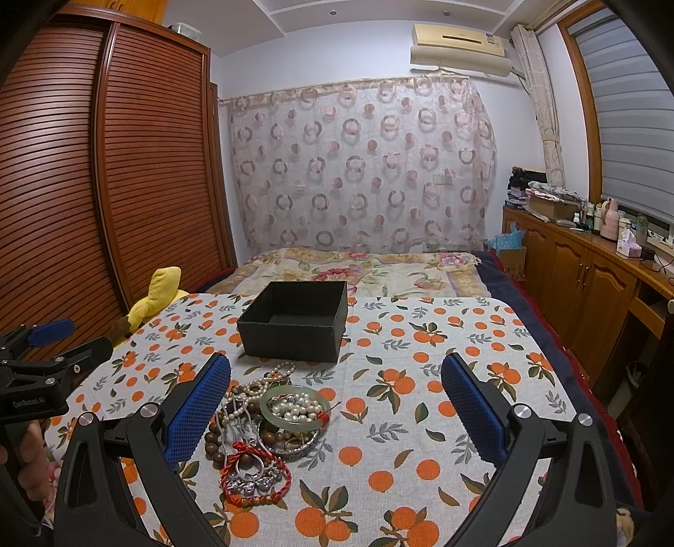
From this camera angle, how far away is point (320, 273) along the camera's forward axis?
1357 millimetres

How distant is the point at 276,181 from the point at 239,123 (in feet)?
2.278

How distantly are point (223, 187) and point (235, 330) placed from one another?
2.089 meters

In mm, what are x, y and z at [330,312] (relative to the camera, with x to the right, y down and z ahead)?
(-7, 46, 418)

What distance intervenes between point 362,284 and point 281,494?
1.059 m

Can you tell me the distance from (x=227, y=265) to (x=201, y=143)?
2.392ft

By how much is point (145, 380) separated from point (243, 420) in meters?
0.181

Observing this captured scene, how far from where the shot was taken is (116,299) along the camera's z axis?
0.707 metres

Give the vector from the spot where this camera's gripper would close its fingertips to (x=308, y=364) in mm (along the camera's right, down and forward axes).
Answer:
(-34, 65, 186)

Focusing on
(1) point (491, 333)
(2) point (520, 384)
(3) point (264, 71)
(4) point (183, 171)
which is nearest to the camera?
(2) point (520, 384)

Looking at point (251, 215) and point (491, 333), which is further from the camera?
point (251, 215)

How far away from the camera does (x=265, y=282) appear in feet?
3.959

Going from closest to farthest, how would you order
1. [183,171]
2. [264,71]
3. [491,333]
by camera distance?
[491,333], [183,171], [264,71]

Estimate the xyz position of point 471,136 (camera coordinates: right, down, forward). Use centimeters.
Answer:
(111.1, -120.7, 166.2)

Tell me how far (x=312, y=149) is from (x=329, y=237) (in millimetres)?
786

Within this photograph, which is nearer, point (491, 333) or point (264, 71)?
point (491, 333)

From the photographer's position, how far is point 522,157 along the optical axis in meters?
1.615

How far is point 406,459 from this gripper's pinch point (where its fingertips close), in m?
0.143

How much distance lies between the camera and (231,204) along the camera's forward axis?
2.190 metres

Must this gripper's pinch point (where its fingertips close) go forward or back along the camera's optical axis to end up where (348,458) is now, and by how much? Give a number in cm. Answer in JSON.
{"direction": "forward", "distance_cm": 6.3}

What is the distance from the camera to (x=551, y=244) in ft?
3.923

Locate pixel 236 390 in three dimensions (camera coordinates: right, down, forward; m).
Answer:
(-0.114, 0.123, 0.268)

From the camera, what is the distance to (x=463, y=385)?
84 mm

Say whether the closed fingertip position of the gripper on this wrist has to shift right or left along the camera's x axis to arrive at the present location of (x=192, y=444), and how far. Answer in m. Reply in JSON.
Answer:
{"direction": "left", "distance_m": 0.050}

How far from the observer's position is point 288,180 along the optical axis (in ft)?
6.878

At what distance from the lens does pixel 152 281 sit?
1.937 ft

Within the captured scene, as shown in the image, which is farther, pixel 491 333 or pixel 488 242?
pixel 488 242
